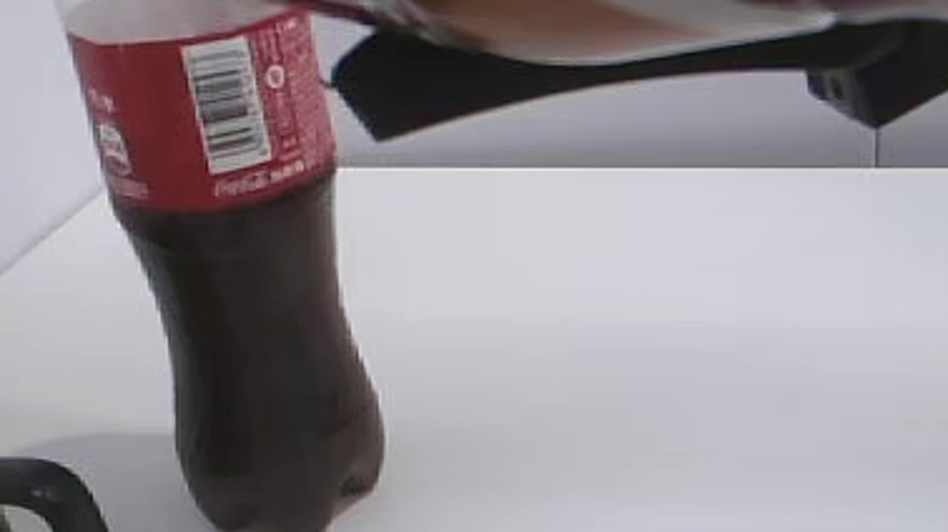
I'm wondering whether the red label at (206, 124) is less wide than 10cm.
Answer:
yes
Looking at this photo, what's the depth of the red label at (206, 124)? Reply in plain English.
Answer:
30.6cm.
